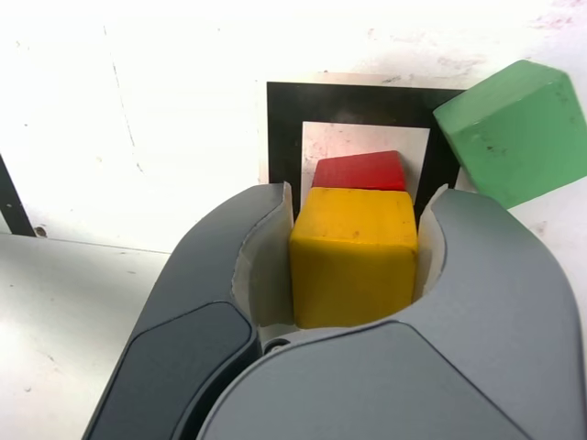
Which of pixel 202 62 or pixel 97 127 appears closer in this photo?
pixel 202 62

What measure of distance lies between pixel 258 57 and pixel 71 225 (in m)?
0.171

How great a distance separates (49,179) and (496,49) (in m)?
0.255

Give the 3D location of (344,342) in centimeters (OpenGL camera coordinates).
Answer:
(0.9, -2.0, -6.0)

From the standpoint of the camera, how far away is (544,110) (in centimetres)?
12.3

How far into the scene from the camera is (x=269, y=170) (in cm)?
19.6

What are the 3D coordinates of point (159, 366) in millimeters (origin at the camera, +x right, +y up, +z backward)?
(-24, -26, -64)

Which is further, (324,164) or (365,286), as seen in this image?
(324,164)

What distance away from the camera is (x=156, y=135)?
0.196 metres

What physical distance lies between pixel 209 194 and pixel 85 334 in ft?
0.621

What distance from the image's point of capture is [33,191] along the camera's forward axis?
0.757ft

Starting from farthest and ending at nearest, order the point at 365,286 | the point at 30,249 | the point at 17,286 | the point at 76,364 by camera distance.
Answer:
1. the point at 76,364
2. the point at 17,286
3. the point at 30,249
4. the point at 365,286

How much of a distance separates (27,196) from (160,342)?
0.740ft

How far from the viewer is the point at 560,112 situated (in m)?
0.122

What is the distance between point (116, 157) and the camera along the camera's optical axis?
0.680ft

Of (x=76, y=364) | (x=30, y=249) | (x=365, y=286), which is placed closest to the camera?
(x=365, y=286)

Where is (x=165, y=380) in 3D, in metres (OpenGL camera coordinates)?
(-0.022, -0.028, -0.061)

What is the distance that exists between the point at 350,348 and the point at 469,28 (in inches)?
5.89

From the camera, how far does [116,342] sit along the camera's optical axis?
29.7 cm

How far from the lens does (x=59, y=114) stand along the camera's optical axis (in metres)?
0.200

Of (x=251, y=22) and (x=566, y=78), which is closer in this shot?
(x=566, y=78)

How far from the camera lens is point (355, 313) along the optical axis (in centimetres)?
12.0

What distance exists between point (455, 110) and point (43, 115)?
216 mm
